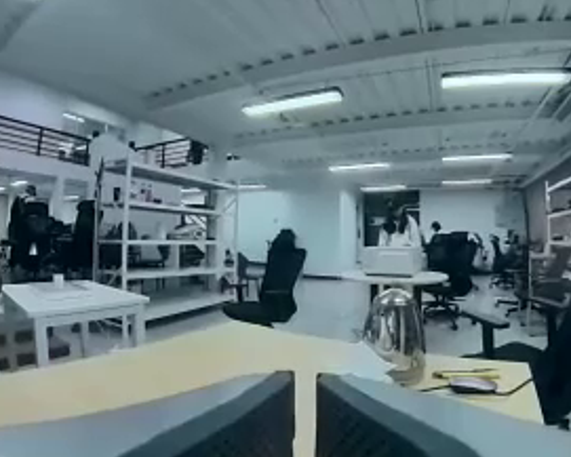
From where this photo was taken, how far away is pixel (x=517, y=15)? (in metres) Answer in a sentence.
The camera sees pixel (x=517, y=15) at a depth of 1.88 m.
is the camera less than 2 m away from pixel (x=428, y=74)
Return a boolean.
false
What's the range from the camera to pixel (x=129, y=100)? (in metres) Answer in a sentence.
From the lens, pixel (x=129, y=100) is about 3.62 m away.
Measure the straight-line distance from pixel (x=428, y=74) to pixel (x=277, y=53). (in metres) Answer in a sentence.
The actual distance between pixel (x=428, y=74) and pixel (x=277, y=53) is close to 1.65 m.
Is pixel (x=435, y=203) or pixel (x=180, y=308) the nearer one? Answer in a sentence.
Comparing how far pixel (x=435, y=203) and pixel (x=180, y=308) are from the camera, the nearer is pixel (x=180, y=308).
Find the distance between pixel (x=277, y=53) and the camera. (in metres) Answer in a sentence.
The photo places pixel (x=277, y=53) at a depth of 2.86 m.
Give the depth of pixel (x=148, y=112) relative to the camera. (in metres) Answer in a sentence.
Pixel (x=148, y=112) sits 3.88 m from the camera.
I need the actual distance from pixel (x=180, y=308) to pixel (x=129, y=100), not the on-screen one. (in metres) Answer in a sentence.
Measured point to point, pixel (x=180, y=308) and pixel (x=129, y=100) are 2.66 m apart.
